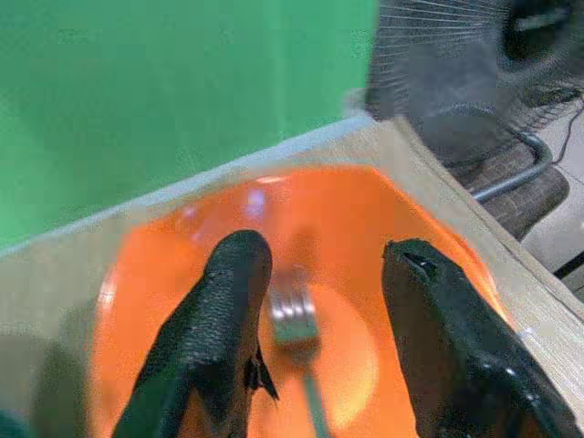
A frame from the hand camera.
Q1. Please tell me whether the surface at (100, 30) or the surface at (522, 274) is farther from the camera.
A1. The surface at (522, 274) is further away.

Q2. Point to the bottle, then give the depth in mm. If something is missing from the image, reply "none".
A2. none

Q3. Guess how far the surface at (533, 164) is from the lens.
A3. The surface at (533, 164) sits about 698 mm away.

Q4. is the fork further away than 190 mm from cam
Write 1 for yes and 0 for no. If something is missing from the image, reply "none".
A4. 1

